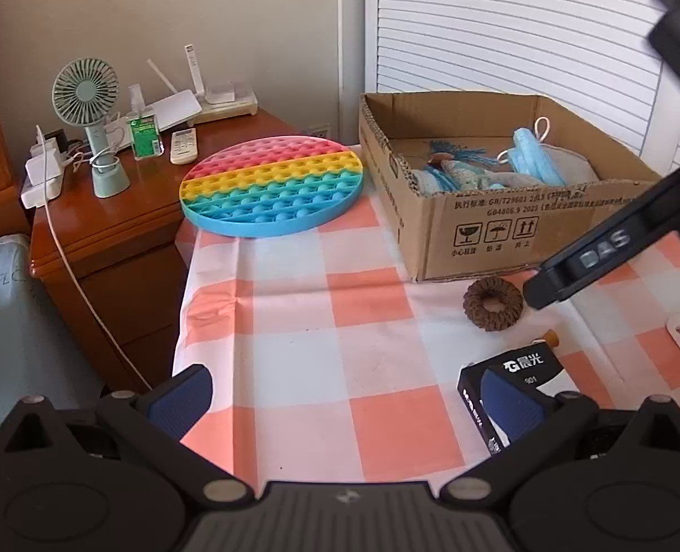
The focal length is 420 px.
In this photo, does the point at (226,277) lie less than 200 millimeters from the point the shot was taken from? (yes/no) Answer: no
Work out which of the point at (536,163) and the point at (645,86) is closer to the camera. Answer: the point at (536,163)
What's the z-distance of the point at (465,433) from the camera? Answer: roughly 218 millimeters
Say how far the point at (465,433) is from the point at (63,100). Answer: roughly 620 millimeters
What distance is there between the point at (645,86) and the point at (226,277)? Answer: roughly 618 millimeters
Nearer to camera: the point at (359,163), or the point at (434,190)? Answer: the point at (434,190)
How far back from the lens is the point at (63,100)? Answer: roughly 452 millimeters
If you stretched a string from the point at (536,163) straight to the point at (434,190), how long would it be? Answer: roughly 146 millimeters
